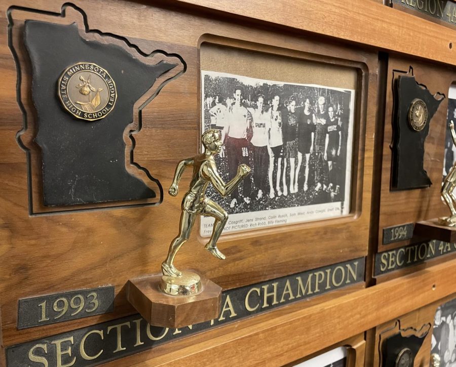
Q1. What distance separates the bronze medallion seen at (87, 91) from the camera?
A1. 474 mm

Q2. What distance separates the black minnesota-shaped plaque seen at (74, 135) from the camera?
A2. 477 mm

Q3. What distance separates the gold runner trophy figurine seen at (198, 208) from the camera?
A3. 495 mm

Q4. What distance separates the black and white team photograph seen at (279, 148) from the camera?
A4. 606 mm

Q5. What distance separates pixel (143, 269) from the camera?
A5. 521 mm

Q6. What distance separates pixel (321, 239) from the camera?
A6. 639 mm

